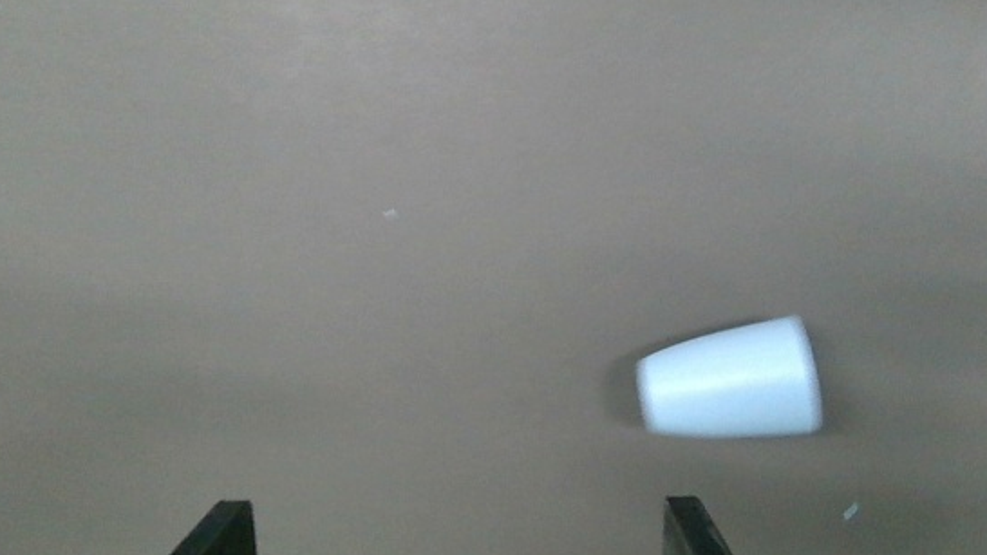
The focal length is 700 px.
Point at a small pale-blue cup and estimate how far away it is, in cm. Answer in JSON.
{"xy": [743, 380], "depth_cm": 48.3}
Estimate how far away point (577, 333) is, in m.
0.527
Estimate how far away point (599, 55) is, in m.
0.492
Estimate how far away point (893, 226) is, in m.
0.487
